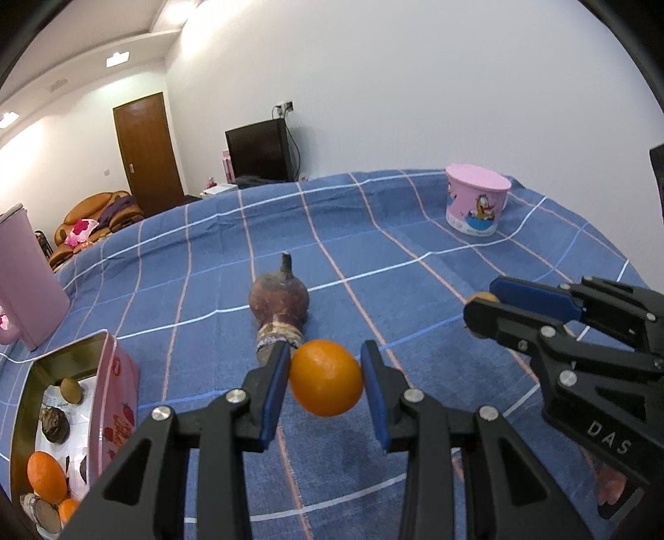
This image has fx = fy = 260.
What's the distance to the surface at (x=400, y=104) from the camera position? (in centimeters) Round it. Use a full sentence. The depth of the surface at (x=400, y=104) is 88 cm.
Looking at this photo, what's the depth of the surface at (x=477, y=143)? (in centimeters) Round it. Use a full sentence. From where the picture was taken, the surface at (x=477, y=143) is about 74 cm away.
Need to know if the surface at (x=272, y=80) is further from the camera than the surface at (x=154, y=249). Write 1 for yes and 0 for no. 1
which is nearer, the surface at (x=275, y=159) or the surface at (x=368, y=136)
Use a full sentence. Of the surface at (x=275, y=159) and the surface at (x=368, y=136), the one in front from the camera's view is the surface at (x=368, y=136).
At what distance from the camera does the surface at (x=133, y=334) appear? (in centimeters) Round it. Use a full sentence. Measured from the camera, the surface at (x=133, y=334) is 21 cm away.
